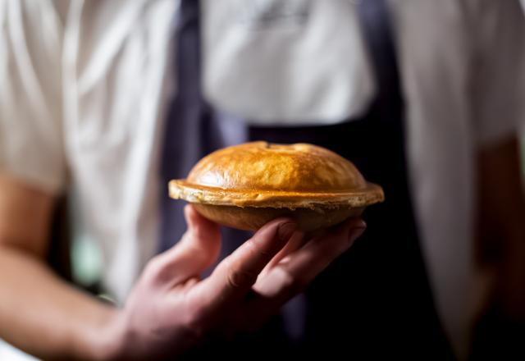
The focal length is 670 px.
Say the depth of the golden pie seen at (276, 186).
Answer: Its depth is about 387 millimetres.
